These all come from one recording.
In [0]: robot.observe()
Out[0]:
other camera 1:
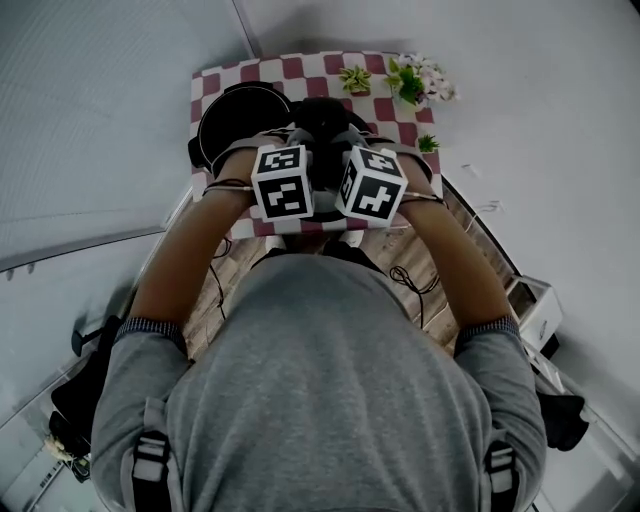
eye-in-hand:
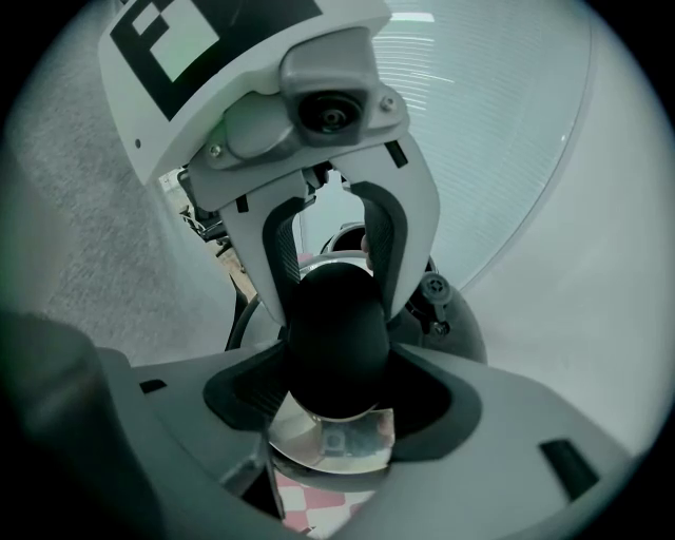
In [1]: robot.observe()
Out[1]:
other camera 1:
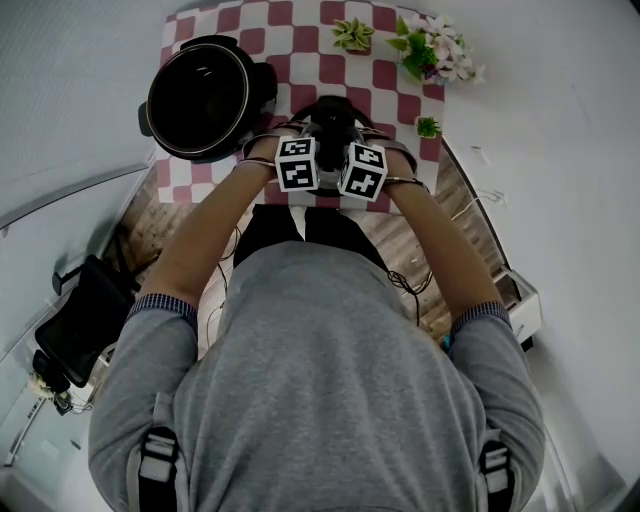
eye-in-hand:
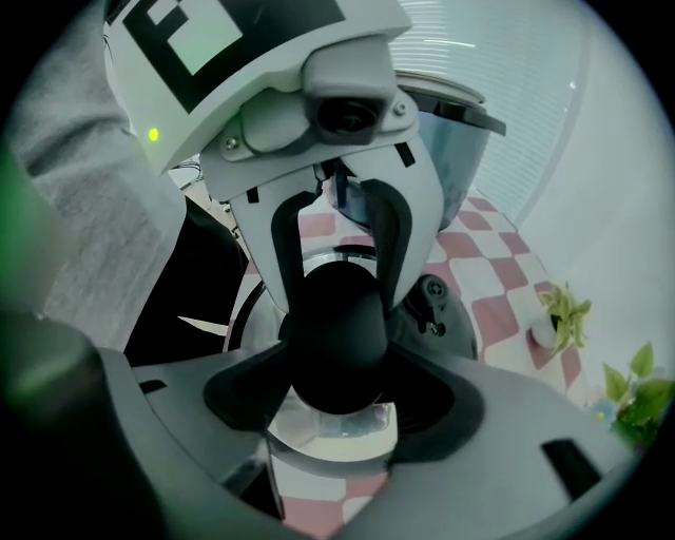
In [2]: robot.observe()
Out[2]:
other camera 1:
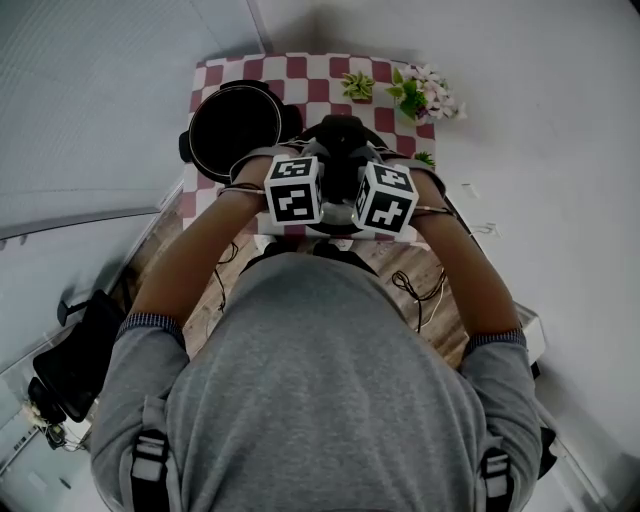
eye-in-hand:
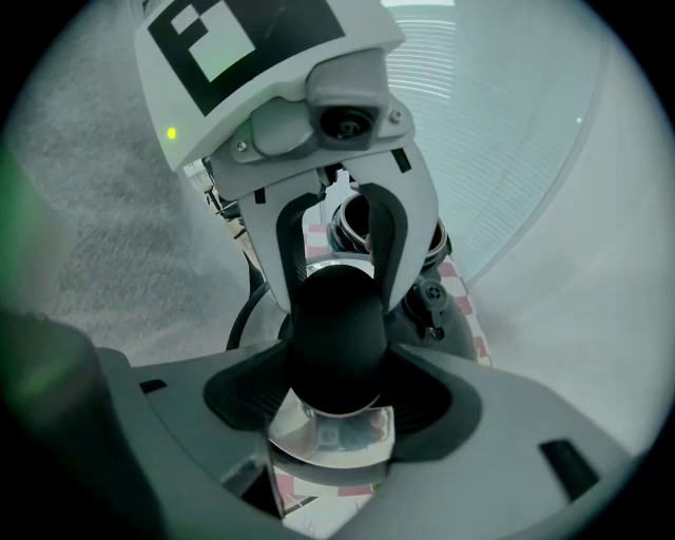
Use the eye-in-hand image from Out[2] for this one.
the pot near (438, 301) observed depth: 0.12 m
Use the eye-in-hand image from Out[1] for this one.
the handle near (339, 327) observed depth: 0.09 m
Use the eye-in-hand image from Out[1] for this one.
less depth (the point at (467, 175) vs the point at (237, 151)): The point at (237, 151)
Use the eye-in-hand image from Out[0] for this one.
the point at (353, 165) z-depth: 0.07 m
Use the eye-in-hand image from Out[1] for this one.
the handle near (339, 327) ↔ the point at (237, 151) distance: 0.11 m
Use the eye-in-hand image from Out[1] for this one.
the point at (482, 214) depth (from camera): 0.29 m
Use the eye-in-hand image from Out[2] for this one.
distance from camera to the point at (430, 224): 0.10 m
